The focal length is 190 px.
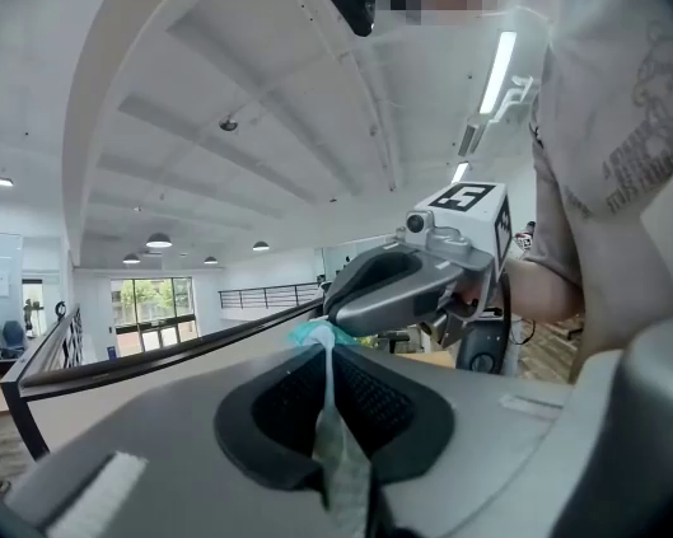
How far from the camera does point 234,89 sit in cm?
178.5

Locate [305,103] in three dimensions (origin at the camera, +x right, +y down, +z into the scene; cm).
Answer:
(-44.4, -245.1, 224.6)

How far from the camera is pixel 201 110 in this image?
197.7cm

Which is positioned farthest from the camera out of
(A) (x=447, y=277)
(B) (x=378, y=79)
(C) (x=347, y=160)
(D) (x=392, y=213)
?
(D) (x=392, y=213)

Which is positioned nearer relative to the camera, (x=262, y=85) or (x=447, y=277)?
(x=447, y=277)

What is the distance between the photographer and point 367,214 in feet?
18.61

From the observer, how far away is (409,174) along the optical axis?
177.11 inches

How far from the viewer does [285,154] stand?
3.56 m

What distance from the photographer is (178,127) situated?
7.127ft

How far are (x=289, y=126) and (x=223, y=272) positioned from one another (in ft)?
17.13

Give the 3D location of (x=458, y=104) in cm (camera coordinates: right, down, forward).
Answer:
(186.5, -242.0, 201.1)

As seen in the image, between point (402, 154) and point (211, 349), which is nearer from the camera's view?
point (211, 349)

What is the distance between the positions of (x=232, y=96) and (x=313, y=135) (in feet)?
5.13

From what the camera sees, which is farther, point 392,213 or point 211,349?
point 392,213

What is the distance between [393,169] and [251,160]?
3.34 m

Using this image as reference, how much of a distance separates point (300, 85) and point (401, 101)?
143.3 centimetres

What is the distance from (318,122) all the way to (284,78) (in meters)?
1.02

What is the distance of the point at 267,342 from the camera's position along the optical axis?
0.90m

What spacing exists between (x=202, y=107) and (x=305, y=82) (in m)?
1.63

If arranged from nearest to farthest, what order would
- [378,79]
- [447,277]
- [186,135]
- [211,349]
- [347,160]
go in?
1. [447,277]
2. [211,349]
3. [378,79]
4. [186,135]
5. [347,160]

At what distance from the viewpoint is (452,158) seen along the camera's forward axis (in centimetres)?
354.4

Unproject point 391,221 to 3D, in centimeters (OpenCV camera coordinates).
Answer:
(165.8, -141.1, 556.7)

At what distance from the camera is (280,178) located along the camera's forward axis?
4.44m
